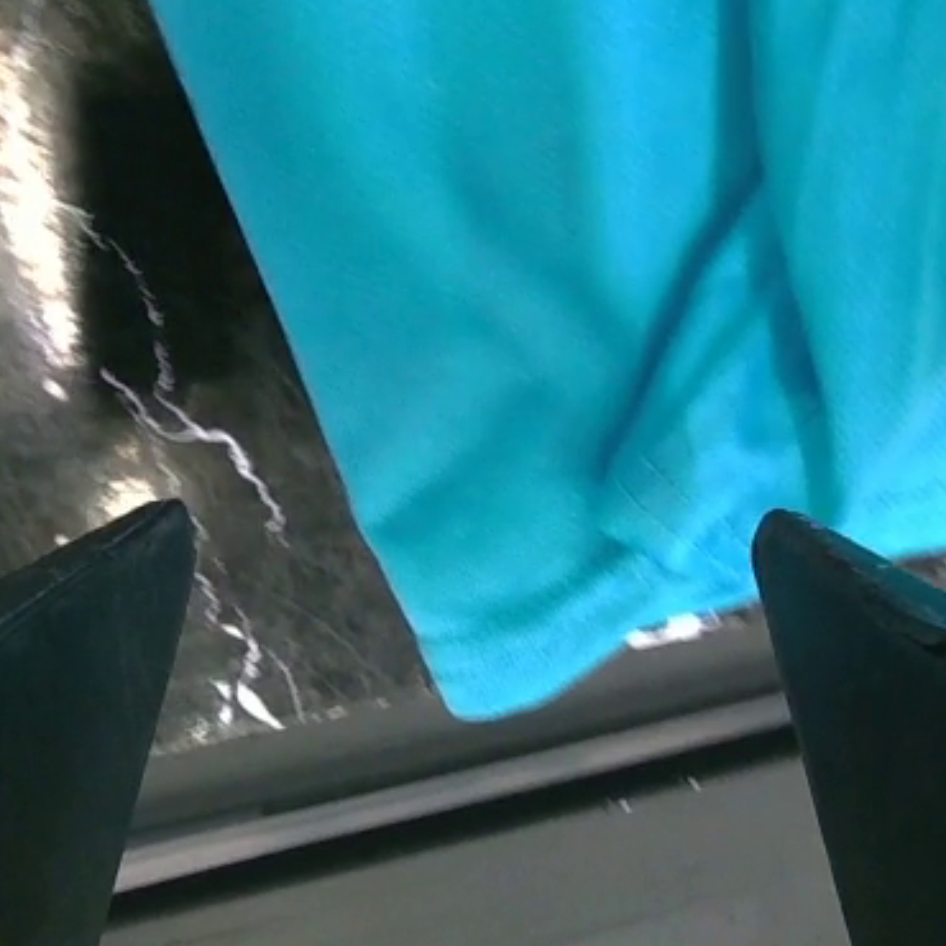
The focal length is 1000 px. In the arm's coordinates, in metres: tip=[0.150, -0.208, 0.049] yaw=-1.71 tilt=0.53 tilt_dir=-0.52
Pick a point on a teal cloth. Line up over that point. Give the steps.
Teal cloth: at (706, 159)
Going straight down, the gripper lands at: (438, 455)
Gap right in the image ≈ 0.047 m
Gap up in the image ≈ 0.051 m
Image right, in the arm's axes = (cos(yaw), sin(yaw)) = (cos(-1.71), sin(-1.71)) = (-0.139, -0.990)
Image up, in the arm's axes = (-sin(yaw), cos(yaw)) = (0.990, -0.139)
Move = gap right × image right + gap up × image up = 0.047 × (-0.139, -0.990) + 0.051 × (0.990, -0.139) = (0.044, -0.054) m
New position = tip + move = (0.150, -0.208) + (0.044, -0.054) = (0.194, -0.262) m
Distance to move = √(0.044² + (-0.054)²) = 0.070 m
Lined up to begin with (within 0.02 m)? 0.070 ≥ 0.02, so no
